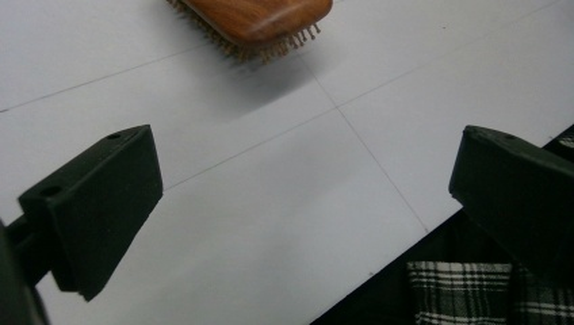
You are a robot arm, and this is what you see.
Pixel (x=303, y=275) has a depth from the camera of 16.8 cm.
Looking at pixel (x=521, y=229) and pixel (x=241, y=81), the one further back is pixel (x=241, y=81).
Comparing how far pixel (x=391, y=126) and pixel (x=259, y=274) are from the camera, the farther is pixel (x=391, y=126).
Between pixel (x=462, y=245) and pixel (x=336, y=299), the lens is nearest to pixel (x=336, y=299).
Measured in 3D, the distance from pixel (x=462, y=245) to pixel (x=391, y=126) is 10.3 cm.
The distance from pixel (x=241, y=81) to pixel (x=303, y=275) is 13.8 cm.
